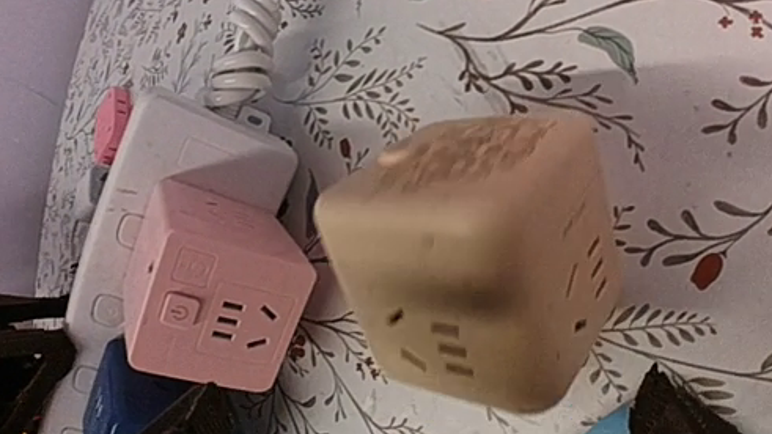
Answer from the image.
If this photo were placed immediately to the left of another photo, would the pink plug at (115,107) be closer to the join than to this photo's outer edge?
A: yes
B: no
B: no

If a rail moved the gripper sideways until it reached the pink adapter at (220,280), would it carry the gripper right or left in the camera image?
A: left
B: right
A: left

